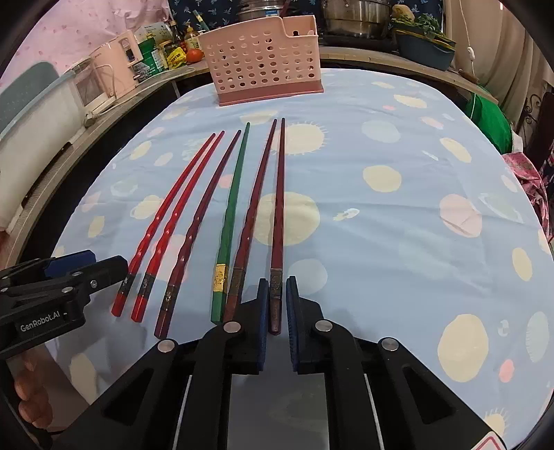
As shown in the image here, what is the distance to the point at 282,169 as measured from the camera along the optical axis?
0.187 meters

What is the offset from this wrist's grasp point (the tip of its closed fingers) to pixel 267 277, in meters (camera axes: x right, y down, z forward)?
(-0.008, -0.009, 0.004)

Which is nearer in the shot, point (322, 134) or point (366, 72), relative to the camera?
point (322, 134)

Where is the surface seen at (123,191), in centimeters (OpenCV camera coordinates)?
(-20.2, -5.4, 22.4)

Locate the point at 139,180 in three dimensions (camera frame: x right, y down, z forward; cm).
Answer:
(-17.9, -6.7, 22.9)

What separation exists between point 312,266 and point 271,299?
0.033m

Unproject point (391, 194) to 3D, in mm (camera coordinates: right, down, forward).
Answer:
(91, -31, 154)

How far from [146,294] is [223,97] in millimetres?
334

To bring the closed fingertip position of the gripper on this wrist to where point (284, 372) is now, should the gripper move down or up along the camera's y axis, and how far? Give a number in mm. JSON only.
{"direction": "down", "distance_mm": 40}

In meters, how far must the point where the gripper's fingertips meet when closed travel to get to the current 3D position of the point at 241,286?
0.024

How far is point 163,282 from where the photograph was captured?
0.463 ft

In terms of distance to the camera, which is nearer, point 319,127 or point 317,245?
point 317,245

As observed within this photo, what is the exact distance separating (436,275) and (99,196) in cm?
39.8

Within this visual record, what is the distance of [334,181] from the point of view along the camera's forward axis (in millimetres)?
170

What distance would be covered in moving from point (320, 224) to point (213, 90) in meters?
0.457

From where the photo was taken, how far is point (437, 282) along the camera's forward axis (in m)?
0.109

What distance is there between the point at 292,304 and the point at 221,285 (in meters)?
0.058

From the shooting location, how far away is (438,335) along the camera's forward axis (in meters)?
0.091

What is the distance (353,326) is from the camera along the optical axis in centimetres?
10.7

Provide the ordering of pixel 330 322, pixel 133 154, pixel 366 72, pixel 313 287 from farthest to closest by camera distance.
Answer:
pixel 366 72
pixel 133 154
pixel 313 287
pixel 330 322

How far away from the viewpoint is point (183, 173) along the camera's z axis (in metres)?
0.212

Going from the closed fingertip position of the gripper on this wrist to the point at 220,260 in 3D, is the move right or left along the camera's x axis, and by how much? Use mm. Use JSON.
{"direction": "left", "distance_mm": 41}

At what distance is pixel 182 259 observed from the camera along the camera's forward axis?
0.149 m

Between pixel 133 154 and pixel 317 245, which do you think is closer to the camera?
pixel 317 245

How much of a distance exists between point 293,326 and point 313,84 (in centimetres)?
35.0

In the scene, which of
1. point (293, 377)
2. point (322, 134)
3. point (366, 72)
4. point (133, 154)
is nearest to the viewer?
point (293, 377)

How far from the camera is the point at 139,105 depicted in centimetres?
46.1
